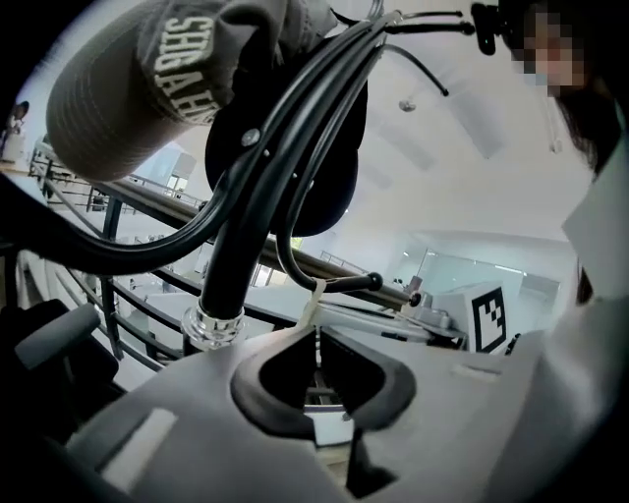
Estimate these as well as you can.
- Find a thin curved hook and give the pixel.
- (x=335, y=284)
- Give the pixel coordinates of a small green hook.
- Not in view.
